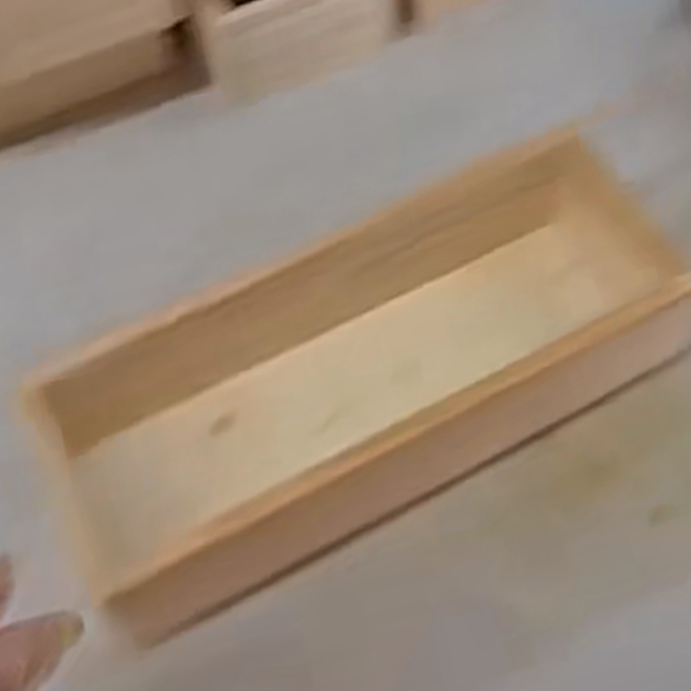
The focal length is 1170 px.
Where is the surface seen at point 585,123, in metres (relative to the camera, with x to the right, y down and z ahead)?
(0.125, -0.116, 0.596)

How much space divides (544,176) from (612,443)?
0.400 feet

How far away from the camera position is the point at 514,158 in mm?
502

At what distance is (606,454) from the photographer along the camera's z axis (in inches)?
20.14

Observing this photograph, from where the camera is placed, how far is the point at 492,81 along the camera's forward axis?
0.609m

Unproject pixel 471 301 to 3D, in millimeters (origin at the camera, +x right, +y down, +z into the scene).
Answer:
(62, -22, 575)

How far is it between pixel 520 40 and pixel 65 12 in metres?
0.231

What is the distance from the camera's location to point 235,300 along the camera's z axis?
0.490 m

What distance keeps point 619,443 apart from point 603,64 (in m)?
0.212

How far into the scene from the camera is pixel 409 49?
622mm

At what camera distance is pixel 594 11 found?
0.606 m

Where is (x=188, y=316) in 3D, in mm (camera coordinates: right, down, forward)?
(-63, -12, 484)

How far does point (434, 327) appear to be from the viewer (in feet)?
1.876

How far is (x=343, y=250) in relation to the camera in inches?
19.80

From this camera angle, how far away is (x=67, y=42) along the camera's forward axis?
1.880 ft
